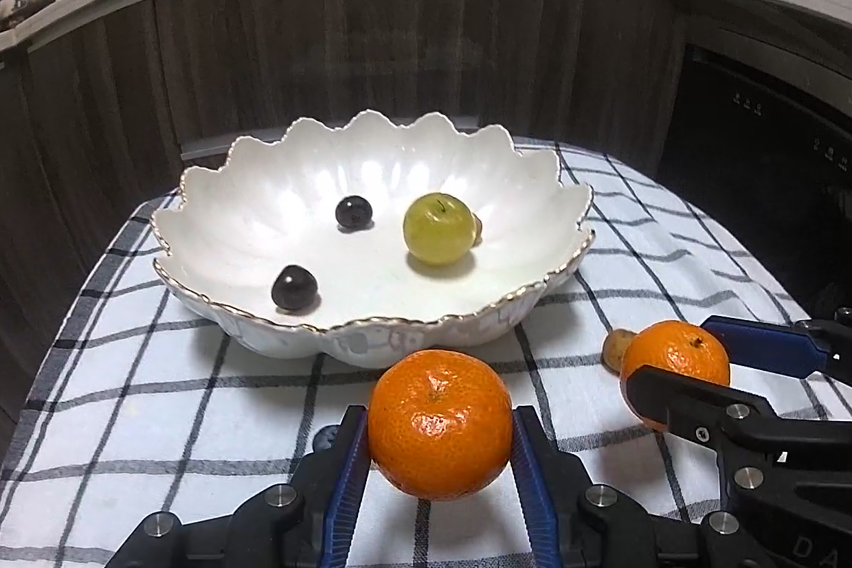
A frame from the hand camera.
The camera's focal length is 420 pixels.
Operator: Suppose the green apple and the orange mandarin seen at (440, 424) were shifted, keeping their distances from the camera, so it looked straight through both. Which would be at the back, the orange mandarin seen at (440, 424) or the green apple?
Robot: The green apple
Operator: With view-space z negative in front of the camera, would the orange mandarin seen at (440, 424) or the green apple have a z of greater magnitude? Answer the orange mandarin seen at (440, 424) or the green apple.
Robot: The green apple
Operator: After a vertical flip of this frame, where would the white scalloped bowl seen at (224, 213) appear: right or left?
Robot: Left
